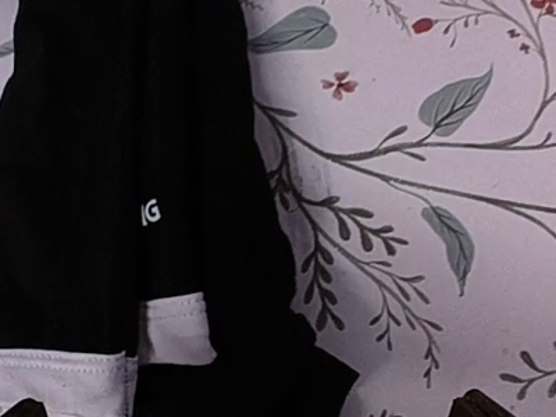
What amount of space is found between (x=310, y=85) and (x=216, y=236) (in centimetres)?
6.2

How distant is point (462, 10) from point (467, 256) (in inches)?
3.40

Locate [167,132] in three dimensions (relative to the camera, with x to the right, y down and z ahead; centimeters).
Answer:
(-3.1, -2.1, 13.0)

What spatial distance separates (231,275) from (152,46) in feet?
0.24

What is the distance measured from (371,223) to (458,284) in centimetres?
3.2

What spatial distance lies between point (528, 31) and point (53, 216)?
17.1 cm

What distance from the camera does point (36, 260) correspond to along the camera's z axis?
13.2cm

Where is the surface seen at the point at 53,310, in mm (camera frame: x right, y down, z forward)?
(-66, 31, 127)

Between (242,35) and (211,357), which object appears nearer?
(211,357)

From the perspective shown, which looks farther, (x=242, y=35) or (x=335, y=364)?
(x=242, y=35)

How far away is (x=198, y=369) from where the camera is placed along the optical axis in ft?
0.40

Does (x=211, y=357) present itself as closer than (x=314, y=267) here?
Yes

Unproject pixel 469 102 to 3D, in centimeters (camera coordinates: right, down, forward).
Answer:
(6.2, -3.4, 14.3)

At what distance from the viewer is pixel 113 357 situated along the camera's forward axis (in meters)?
0.12

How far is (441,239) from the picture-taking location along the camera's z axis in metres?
0.14

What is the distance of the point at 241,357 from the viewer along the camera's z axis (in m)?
0.12

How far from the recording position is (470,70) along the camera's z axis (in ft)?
0.47

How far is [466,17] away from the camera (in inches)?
5.88

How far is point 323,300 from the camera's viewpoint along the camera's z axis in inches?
5.39

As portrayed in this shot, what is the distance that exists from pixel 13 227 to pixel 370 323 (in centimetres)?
11.5

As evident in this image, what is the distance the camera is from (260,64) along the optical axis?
0.519ft
